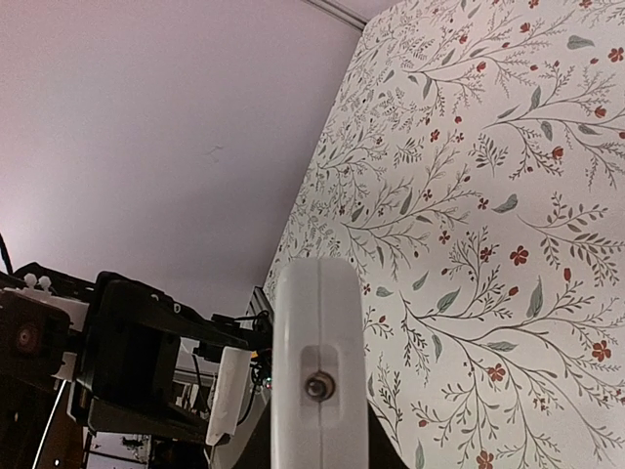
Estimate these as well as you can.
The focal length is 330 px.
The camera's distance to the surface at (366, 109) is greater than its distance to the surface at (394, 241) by 0.167 m.
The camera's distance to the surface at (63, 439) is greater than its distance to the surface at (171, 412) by 2.781 m.
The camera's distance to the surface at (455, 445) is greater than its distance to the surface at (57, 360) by 0.098 m.
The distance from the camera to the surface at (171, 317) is 0.168 m.
